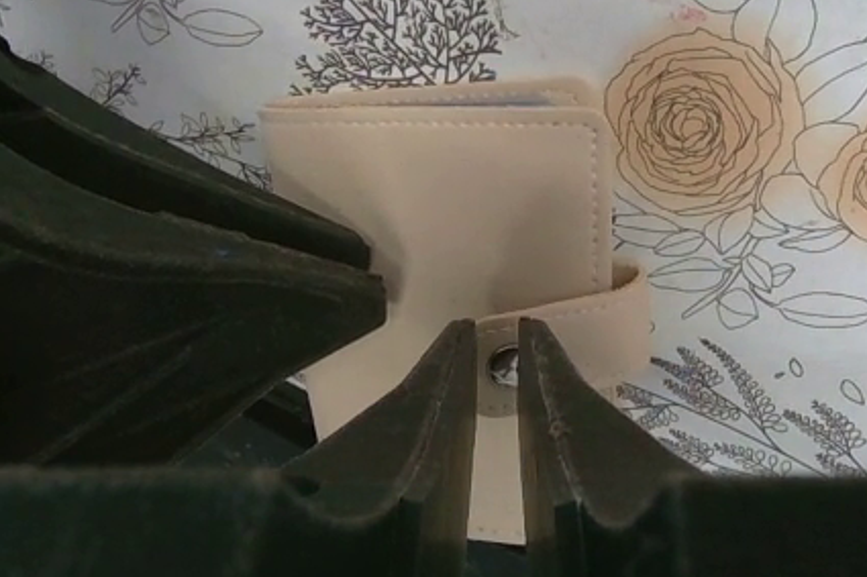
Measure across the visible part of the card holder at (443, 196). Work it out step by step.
True size ~ 10.4 cm
Edge pixels: (434, 88), (510, 542)
Apparent size = sqrt((510 - 434)**2 + (542 - 88)**2) = 460 px
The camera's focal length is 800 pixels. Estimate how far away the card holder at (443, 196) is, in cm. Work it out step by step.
Distance from the camera = focal length * true size / apparent size = 800 * 10.4 / 460 = 18.1 cm
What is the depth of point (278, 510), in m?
0.04
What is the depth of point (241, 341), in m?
0.15
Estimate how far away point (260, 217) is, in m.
0.16
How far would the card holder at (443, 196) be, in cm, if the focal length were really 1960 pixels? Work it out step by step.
Distance from the camera = focal length * true size / apparent size = 1960 * 10.4 / 460 = 44.3 cm
